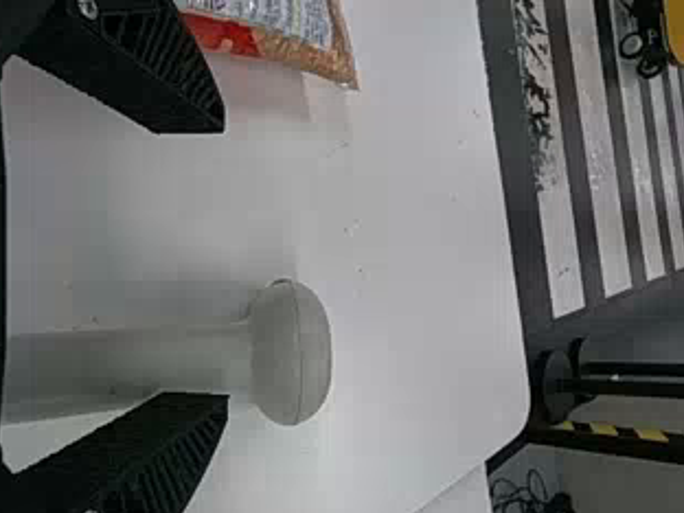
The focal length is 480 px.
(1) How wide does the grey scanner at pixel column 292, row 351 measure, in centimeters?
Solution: 3.3 cm.
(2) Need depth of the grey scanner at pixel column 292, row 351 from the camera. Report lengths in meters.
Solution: 0.196 m.
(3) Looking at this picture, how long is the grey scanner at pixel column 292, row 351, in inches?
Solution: 2.5 in.
